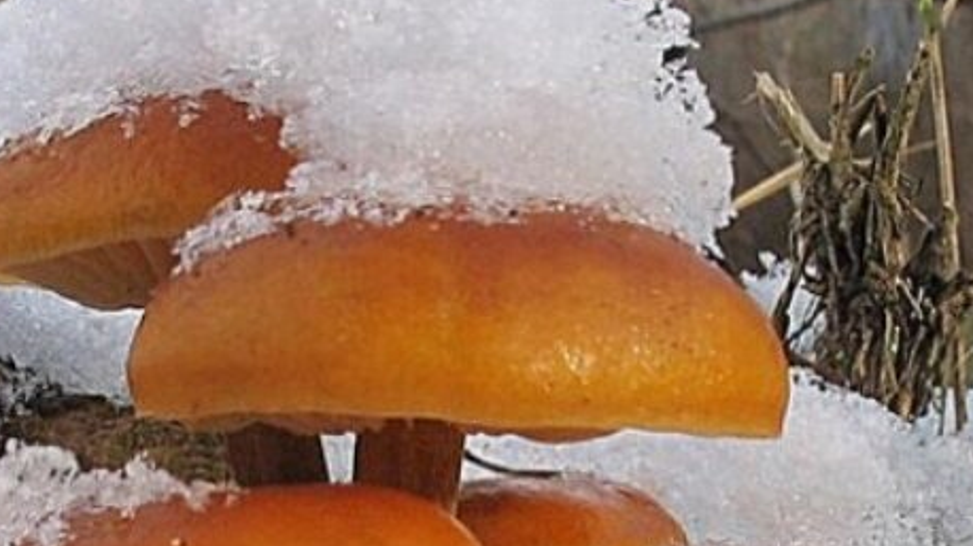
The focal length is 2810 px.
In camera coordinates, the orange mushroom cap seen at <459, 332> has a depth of 0.199 m.
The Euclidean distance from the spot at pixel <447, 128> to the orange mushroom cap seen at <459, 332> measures 0.023 m.
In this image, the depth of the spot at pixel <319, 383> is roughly 0.199 m.
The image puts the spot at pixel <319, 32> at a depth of 0.223 m.
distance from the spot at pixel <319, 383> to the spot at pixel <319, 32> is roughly 0.038 m
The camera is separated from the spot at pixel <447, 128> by 0.215 m.
